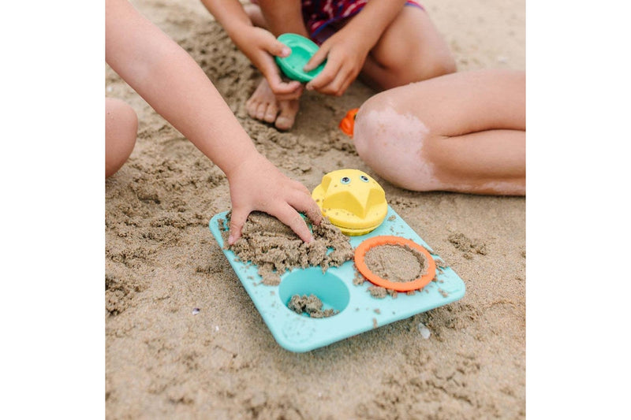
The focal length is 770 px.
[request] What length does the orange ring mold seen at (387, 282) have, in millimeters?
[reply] 78 millimetres.
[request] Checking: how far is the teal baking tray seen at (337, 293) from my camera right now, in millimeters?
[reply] 729 millimetres.
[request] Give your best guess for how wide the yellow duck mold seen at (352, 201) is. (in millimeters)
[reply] 72 millimetres.
